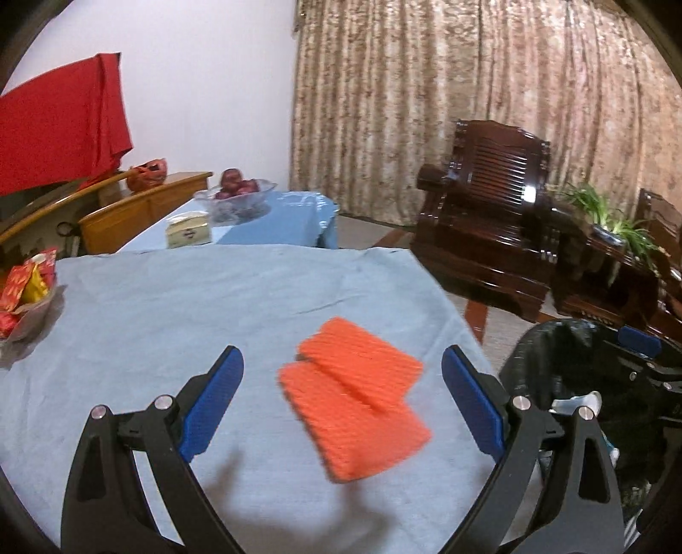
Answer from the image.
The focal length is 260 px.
Please tell me the depth of pixel 253,494 as seen from the camera.
[1] 49.1 cm [2] 15.7 cm [3] 27.8 cm
Answer: [2]
From where this photo was taken, how far away is pixel 196,285?
[1] 42.2 cm [2] 28.4 cm
Answer: [1]
Which is the far one, pixel 271,436 or pixel 528,157?
[1] pixel 271,436 [2] pixel 528,157
Answer: [2]
Camera distance of pixel 349,354?
[1] 50.5 cm [2] 14.1 cm [3] 26.7 cm
Answer: [3]
how much deeper in the frame is pixel 303,71 than pixel 224,77
[1] 35.0 cm [2] 22.3 cm [3] 55.0 cm [4] 14.2 cm
Answer: [3]
Straight-line distance, pixel 253,494 to pixel 303,71?
[1] 288.0 cm [2] 465.4 cm [3] 178.2 cm [4] 752.1 cm
Answer: [1]
